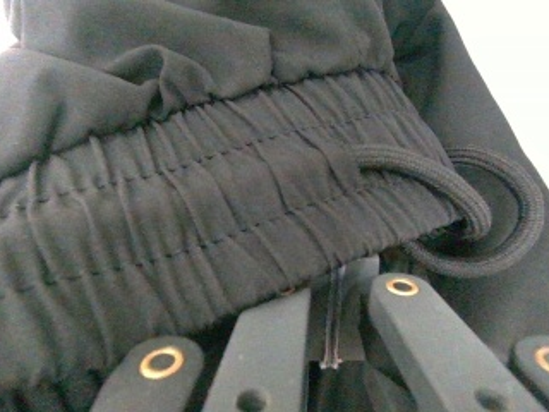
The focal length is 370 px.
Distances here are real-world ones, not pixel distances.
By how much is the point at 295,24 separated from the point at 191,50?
0.99 inches

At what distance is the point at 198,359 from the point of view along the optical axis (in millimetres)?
57

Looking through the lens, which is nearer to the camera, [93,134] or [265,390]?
[265,390]

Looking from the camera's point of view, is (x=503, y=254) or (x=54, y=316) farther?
(x=503, y=254)

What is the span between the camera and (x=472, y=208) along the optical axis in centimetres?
9.0

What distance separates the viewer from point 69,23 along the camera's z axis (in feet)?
0.265

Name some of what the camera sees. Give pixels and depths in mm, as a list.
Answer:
- gathered elastic waistband [199, 206]: 71 mm
- looped drawstring [464, 206]: 90 mm

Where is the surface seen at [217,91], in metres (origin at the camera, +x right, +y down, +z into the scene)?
(-0.013, -0.025, 0.082)

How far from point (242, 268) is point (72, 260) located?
0.030 meters

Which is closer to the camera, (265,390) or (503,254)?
(265,390)

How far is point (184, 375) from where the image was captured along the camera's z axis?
54mm

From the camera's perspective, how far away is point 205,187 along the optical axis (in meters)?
0.071

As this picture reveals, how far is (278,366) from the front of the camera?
0.178 feet

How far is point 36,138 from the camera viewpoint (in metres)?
0.074

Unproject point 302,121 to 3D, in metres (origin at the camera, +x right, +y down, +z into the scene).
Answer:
(0.006, -0.019, 0.084)

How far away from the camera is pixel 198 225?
0.231 feet

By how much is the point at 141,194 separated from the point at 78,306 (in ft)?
0.074

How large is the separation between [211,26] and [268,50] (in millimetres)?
13
